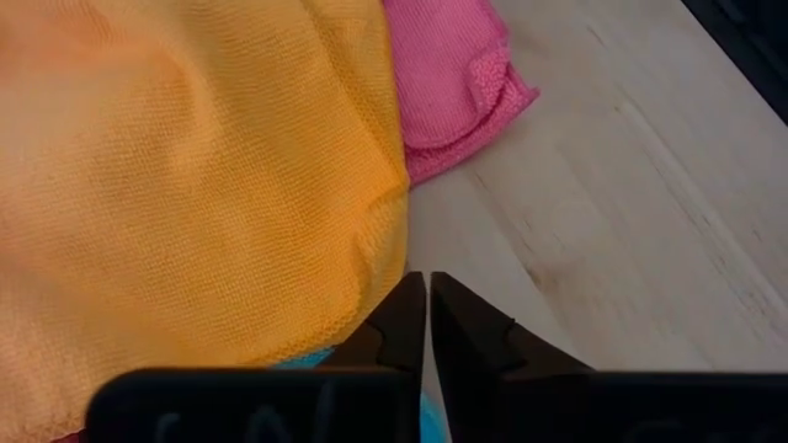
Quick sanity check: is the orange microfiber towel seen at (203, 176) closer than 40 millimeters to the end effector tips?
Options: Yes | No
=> No
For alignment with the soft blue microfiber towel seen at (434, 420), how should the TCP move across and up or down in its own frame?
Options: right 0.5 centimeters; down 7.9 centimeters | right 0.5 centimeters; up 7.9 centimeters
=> right 0.5 centimeters; down 7.9 centimeters
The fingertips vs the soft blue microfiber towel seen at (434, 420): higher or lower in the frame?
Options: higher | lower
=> higher
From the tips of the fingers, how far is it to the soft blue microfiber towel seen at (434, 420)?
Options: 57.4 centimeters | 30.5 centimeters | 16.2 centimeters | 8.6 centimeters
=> 8.6 centimeters
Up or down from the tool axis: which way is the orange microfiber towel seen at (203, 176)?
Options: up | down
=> up
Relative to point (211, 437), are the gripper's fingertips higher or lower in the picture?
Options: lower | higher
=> higher
